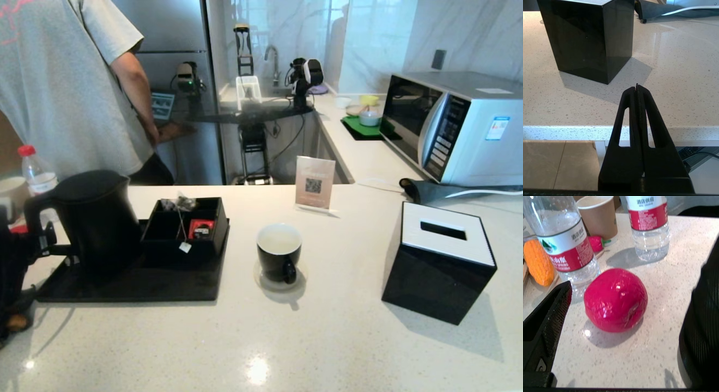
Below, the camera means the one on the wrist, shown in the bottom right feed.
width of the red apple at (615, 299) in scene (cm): 8
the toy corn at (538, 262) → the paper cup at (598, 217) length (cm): 14
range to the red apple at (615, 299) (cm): 20
